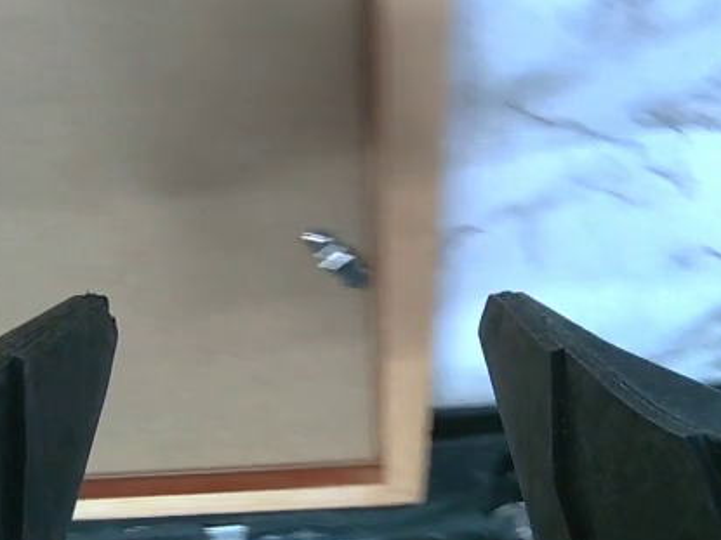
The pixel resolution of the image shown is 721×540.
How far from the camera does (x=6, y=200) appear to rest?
18.2 centimetres

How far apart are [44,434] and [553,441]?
8.4cm

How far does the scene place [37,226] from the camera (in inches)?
7.42

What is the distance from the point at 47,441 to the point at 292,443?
151 millimetres

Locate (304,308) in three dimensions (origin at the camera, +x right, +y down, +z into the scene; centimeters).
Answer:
(-1.8, 1.2, 21.5)

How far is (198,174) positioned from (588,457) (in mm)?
122

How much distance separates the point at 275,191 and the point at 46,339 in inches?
3.33

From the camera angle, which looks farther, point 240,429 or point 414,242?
point 240,429

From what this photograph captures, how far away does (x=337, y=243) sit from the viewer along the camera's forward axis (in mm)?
199

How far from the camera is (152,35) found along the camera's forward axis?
6.07 inches

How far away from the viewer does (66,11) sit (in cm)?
14.9

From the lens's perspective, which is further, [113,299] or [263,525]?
[263,525]

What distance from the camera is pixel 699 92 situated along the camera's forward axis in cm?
17.4

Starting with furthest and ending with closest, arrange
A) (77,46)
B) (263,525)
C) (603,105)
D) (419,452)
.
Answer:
(263,525)
(419,452)
(603,105)
(77,46)

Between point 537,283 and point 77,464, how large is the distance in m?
0.14

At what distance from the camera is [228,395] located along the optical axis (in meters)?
0.24

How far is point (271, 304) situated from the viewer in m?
0.21

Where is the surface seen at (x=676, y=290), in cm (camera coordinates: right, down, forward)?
(10.0, 0.6, 22.1)

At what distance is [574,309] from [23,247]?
0.17 metres

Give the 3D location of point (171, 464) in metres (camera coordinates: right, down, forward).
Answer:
(-0.073, 0.075, 0.265)

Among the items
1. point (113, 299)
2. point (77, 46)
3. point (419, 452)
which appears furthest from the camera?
point (419, 452)

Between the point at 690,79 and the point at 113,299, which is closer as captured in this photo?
the point at 690,79

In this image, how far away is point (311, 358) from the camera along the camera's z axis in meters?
0.23
